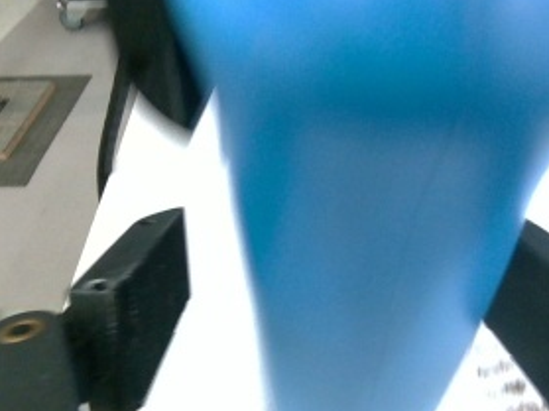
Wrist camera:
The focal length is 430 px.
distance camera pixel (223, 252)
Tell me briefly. 26.2 centimeters.
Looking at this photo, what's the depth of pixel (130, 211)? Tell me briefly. 29.1 centimeters, roughly.
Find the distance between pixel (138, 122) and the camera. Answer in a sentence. The camera is 35.7 centimeters from pixel (138, 122).
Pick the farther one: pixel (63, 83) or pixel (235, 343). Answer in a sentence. Pixel (63, 83) lies farther out.
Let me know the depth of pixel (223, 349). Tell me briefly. Roughly 22.1 centimeters.
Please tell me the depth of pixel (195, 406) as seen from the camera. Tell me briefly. Roughly 20.2 centimeters from the viewpoint.
